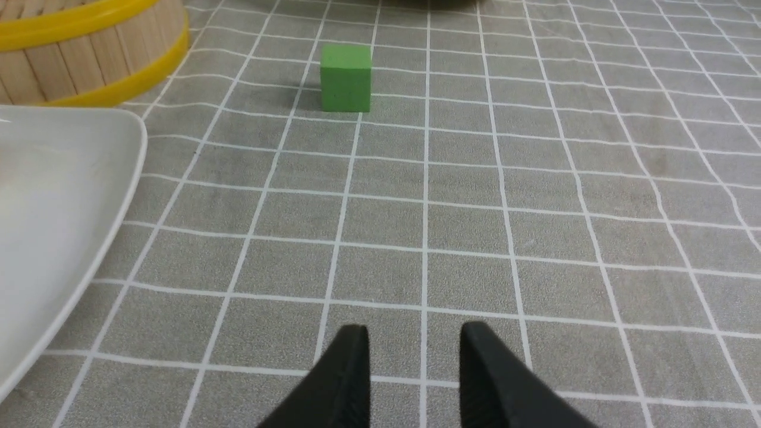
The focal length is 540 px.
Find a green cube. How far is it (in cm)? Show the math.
Pixel: (347, 63)
Edge pixels: (345, 112), (346, 44)
Apparent size = √((346 − 345)² + (112 − 44)²) = 68 px
Actual size ≈ 4.7 cm
Depth = focal length × actual size / apparent size = 540 × 4.7 / 68 = 37.3 cm
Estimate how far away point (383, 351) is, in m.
0.244
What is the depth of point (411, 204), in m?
0.317
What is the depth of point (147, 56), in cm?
38.0
